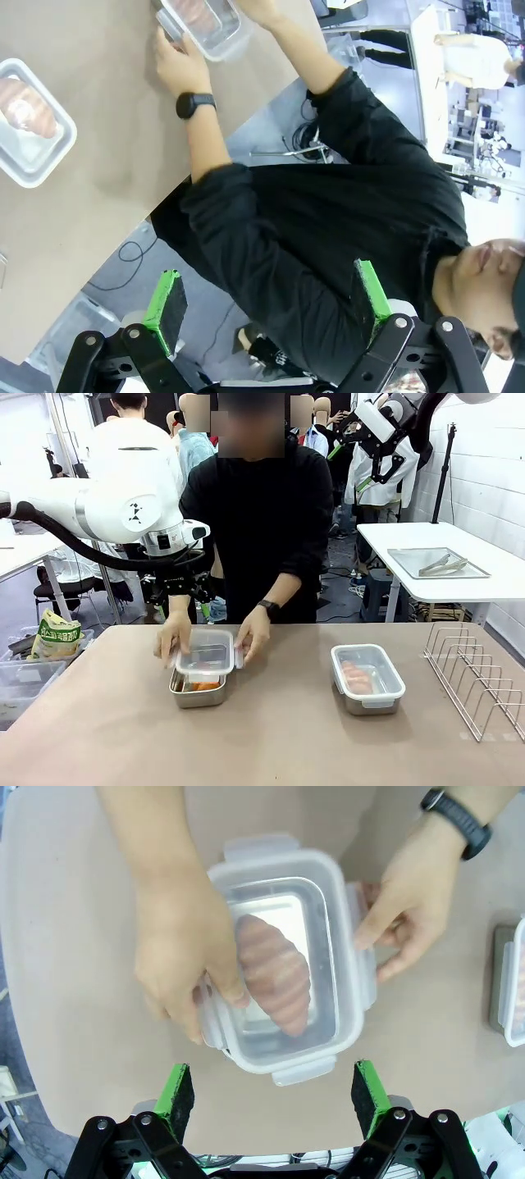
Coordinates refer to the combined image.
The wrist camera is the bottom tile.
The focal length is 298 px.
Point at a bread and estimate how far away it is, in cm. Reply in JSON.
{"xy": [275, 979], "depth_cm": 27.5}
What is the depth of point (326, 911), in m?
0.256
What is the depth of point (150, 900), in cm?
16.8
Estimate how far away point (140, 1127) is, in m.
0.086
